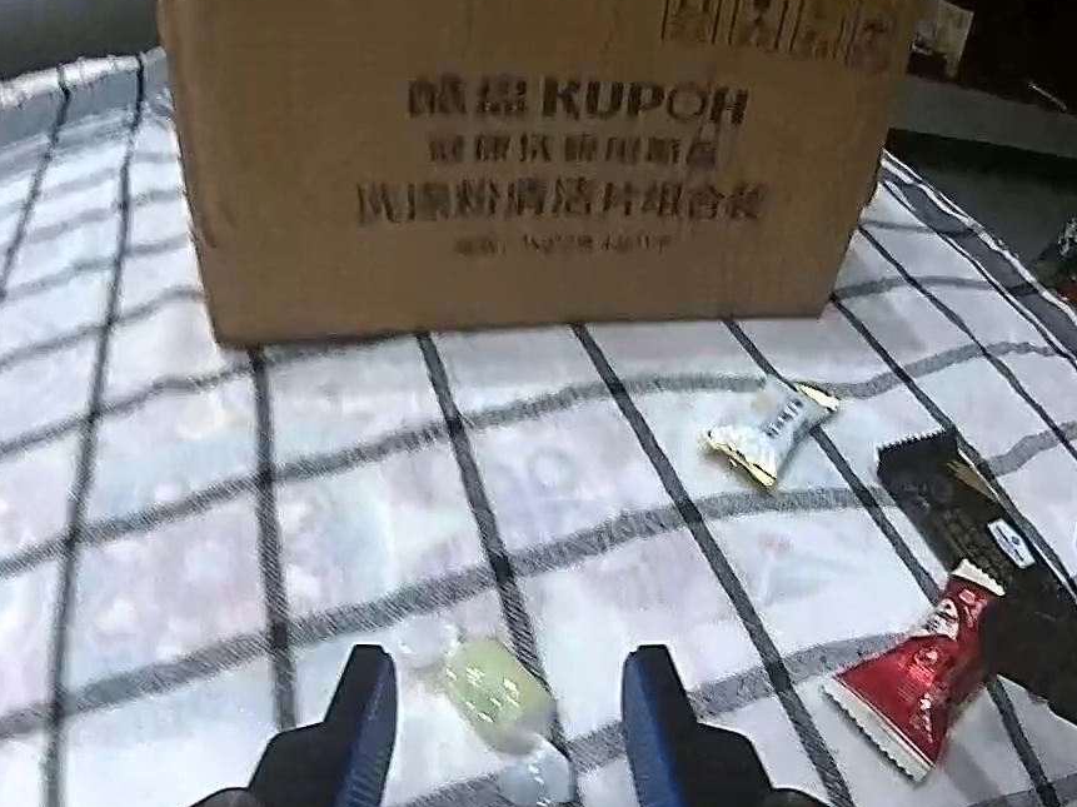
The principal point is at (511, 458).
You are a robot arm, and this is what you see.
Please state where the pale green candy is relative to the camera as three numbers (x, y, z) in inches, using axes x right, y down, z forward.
(-0.2, 1.8, 6.5)
